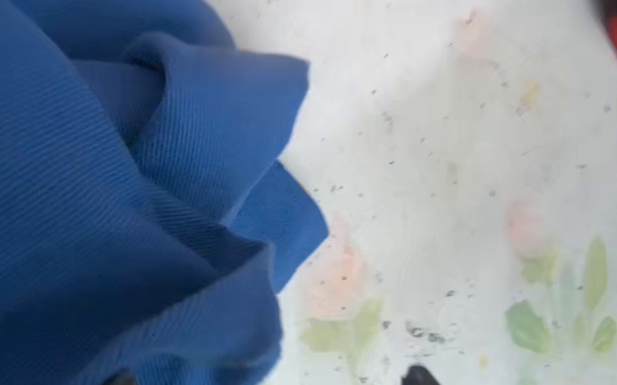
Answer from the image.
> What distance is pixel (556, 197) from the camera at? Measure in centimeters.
about 34.3 centimeters
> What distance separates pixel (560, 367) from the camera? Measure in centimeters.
about 34.4 centimeters
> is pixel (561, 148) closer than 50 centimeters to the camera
yes
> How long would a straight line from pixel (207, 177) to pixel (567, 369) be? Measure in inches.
about 12.8 inches
